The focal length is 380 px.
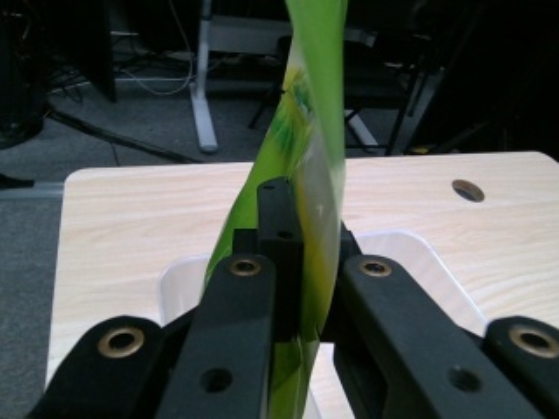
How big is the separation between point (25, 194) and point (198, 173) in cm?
97.5

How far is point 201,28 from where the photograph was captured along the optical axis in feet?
4.773

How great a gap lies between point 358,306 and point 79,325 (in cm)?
31.9

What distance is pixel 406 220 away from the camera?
0.496m

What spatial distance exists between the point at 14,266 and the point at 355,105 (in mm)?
1101

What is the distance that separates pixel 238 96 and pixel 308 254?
71.18 inches

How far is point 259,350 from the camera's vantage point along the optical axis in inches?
2.18

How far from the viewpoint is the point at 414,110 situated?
1932 mm

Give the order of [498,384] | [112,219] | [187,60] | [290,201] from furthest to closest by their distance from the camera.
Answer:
[187,60] > [112,219] > [290,201] > [498,384]

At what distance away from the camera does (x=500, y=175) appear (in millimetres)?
622

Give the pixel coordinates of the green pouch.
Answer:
(311, 175)

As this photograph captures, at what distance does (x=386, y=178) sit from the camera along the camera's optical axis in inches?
21.74

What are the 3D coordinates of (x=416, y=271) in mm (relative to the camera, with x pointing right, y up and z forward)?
(123, -56, 348)

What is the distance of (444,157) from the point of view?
62.4 cm

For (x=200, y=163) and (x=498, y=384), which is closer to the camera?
(x=498, y=384)

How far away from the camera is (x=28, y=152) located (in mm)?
1284

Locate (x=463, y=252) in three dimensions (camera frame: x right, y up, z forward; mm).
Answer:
(227, -53, 477)

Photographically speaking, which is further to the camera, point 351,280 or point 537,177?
point 537,177
